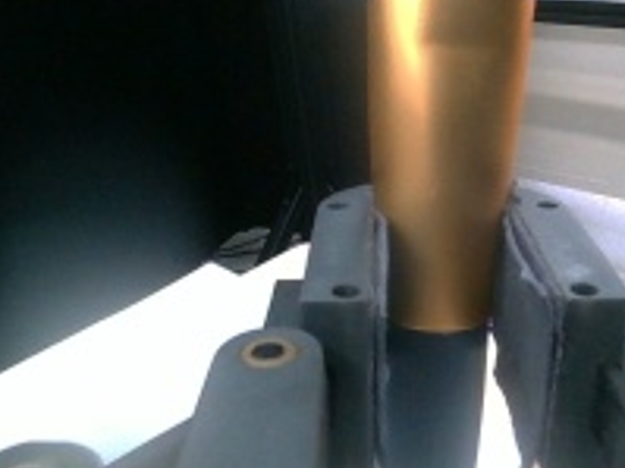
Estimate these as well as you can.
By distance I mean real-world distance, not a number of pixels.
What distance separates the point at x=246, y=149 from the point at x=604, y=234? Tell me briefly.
Around 0.83 m.
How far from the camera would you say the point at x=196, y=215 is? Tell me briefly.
1.54 m from the camera.
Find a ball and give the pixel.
I'd need a view that shows the ball, and this one doesn't.
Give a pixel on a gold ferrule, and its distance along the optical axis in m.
x=447, y=124, 0.08 m
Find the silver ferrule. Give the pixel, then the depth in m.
I can't answer that: there isn't a silver ferrule in the photo.
